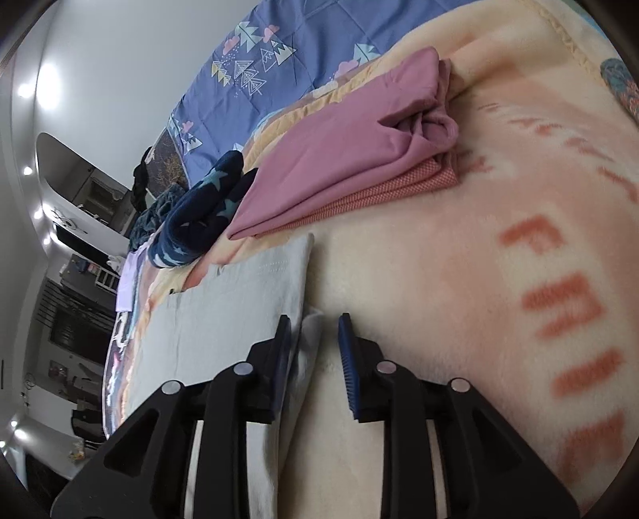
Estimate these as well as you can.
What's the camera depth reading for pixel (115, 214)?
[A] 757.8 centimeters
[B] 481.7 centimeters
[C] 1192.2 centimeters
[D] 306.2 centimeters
D
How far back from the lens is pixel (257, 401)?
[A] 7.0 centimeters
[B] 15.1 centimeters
A
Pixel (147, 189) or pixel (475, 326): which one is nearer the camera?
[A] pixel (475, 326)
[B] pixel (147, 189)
A
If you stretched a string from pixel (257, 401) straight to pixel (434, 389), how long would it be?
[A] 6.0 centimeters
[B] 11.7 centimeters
A
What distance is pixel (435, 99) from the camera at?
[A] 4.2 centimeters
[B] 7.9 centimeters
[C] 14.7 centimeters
C
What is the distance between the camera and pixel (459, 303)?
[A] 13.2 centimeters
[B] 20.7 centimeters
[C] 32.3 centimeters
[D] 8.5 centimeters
D
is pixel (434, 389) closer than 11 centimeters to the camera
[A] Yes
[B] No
A
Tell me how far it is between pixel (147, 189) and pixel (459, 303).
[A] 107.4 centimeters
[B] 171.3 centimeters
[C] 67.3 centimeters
B
